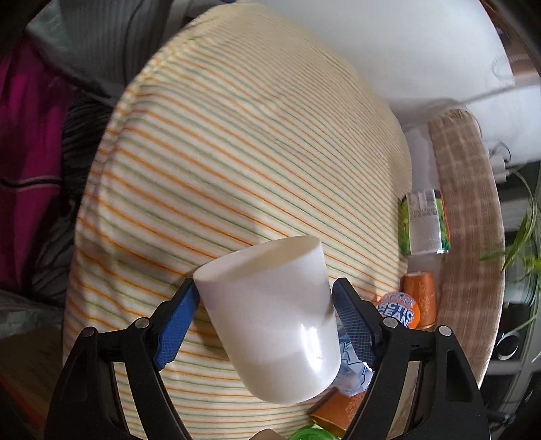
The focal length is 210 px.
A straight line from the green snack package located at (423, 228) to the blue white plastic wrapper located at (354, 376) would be 22.0 cm long.
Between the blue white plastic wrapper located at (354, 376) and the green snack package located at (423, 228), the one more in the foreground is the blue white plastic wrapper.
